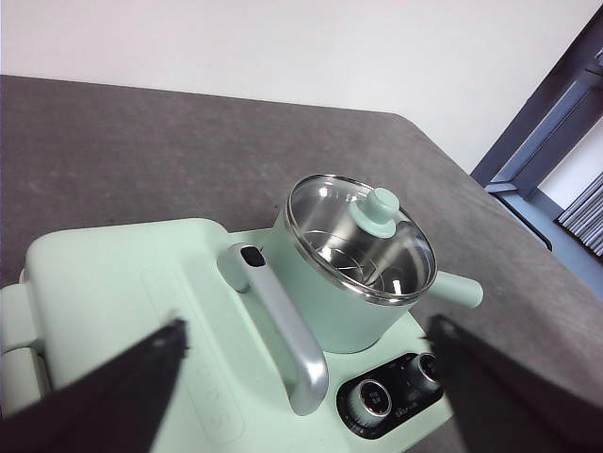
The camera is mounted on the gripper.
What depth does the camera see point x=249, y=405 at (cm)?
29.0
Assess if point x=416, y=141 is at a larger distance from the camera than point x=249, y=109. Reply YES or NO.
YES
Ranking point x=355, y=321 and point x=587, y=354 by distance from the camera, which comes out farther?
point x=587, y=354
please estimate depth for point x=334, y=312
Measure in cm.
35.9
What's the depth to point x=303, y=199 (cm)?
41.4
